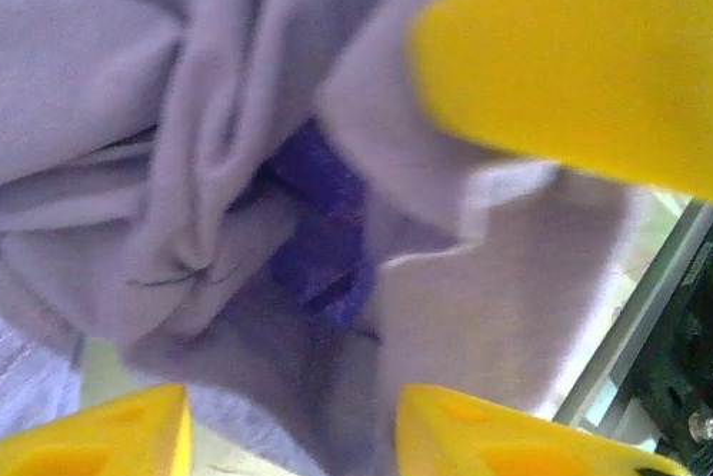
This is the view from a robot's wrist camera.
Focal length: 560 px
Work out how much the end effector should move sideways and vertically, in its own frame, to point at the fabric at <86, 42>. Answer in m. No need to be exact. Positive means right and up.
[-0.04, 0.05]

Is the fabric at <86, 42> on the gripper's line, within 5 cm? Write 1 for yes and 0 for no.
0

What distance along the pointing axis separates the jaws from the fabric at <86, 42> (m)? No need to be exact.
0.05

